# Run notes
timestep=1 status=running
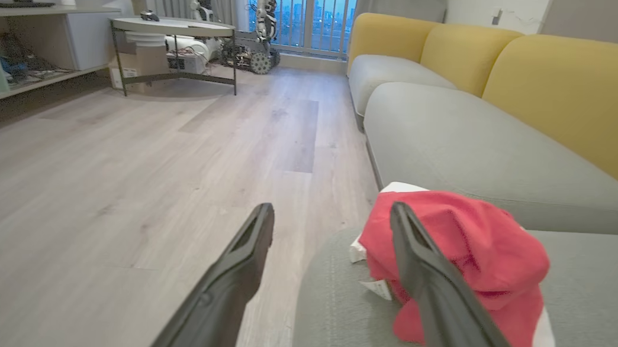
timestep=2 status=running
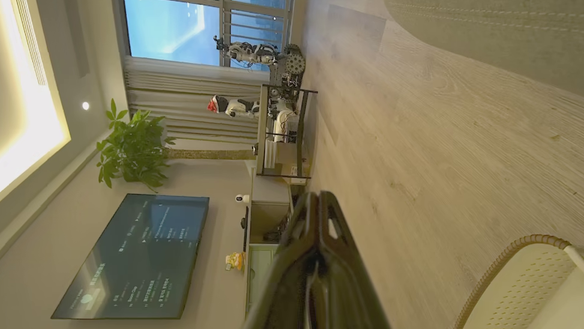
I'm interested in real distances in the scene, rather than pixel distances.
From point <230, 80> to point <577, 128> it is 3.6 meters.
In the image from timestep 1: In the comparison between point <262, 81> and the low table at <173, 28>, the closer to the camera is the low table at <173, 28>.
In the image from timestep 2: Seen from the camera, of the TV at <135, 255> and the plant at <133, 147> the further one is the plant.
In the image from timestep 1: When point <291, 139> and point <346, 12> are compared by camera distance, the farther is point <346, 12>.
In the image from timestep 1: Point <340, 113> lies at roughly 2.1 meters from the camera.
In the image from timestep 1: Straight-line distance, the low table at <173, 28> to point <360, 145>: 1.4 meters.
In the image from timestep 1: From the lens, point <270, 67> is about 3.2 meters away.
